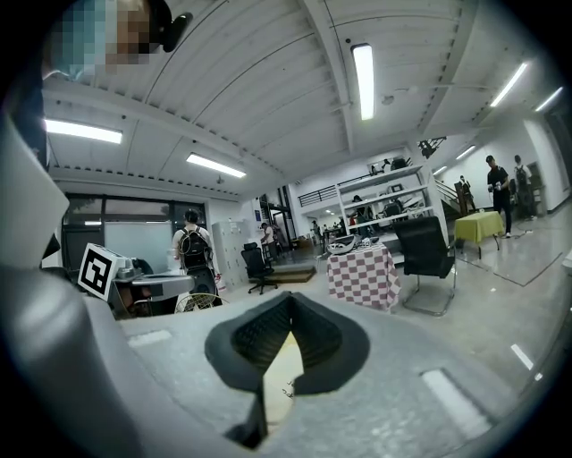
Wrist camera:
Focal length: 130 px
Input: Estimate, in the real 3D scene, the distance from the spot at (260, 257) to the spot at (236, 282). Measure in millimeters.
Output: 1045
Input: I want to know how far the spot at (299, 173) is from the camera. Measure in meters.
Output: 3.520
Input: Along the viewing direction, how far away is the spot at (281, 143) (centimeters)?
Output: 242.5
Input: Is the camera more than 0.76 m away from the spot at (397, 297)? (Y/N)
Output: Y
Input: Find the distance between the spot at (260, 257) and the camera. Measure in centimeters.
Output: 307.7
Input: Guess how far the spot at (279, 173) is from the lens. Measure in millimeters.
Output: 3490
